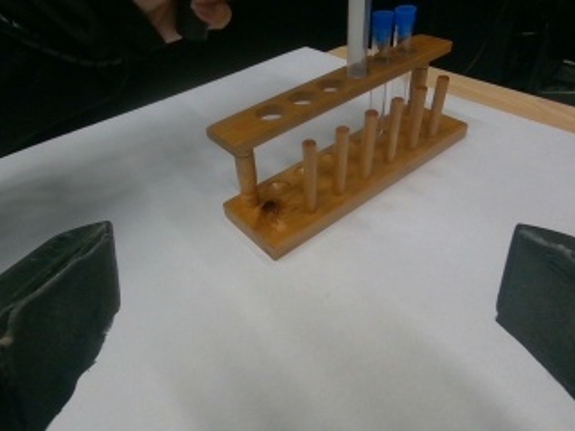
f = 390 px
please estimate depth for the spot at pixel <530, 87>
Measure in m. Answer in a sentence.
The spot at pixel <530, 87> is at a depth of 1.493 m.
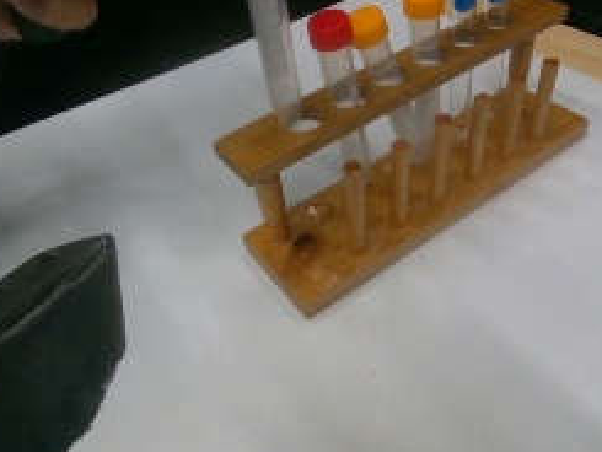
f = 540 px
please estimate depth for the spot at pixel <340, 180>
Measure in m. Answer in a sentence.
The spot at pixel <340, 180> is at a depth of 0.344 m.
